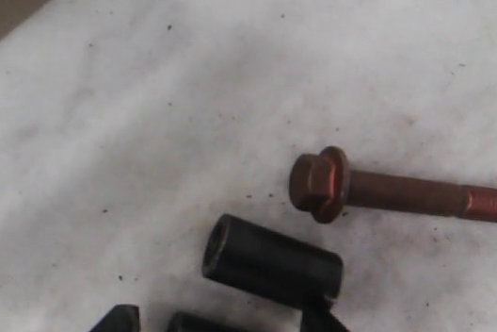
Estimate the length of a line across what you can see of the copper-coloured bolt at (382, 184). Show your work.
Actual size ≈ 5.1 cm
Edges: (289, 184), (470, 185)
Size in pixels = sqrt((470 - 289)^2 + (185 - 184)^2) = 181 px
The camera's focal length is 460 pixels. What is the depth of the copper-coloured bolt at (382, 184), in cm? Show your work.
Depth = focal length * actual size / size in pixels = 460 * 5.1 / 181 = 13.0 cm
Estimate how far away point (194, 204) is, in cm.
12.7
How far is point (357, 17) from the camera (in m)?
0.125
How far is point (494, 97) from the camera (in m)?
0.132
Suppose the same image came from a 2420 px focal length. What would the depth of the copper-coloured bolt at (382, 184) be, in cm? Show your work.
Depth = focal length * actual size / size in pixels = 2420 * 5.1 / 181 = 68.2 cm
